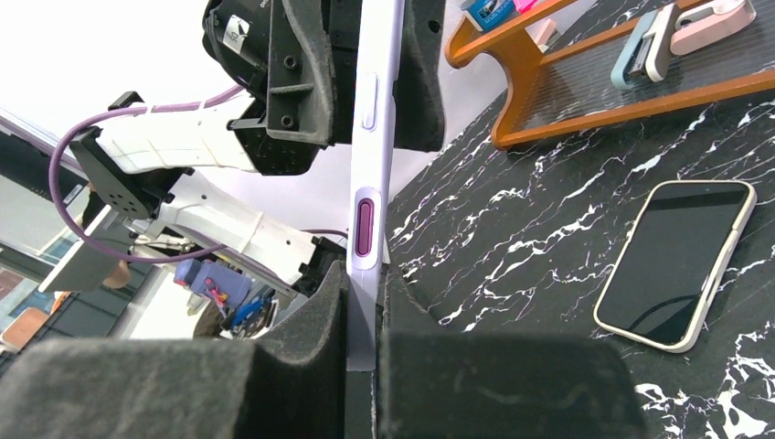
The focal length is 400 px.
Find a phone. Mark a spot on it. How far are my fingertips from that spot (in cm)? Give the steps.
Where the fingertips would meet: pixel (367, 270), depth ≈ 14.9 cm
Phone: pixel (654, 301), depth ≈ 31.4 cm
Forward = object depth − fingertip depth = 31.4 − 14.9 = 16.5 cm
Right of the fingertips ≈ 22.1 cm
Down from the fingertips ≈ 4.4 cm
Straight-line distance = √(forward² + right² + down²) = √(16.5² + 22.1² + 4.4²) = 27.9 cm
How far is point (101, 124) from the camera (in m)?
0.410
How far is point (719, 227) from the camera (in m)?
0.307
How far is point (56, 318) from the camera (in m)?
2.218
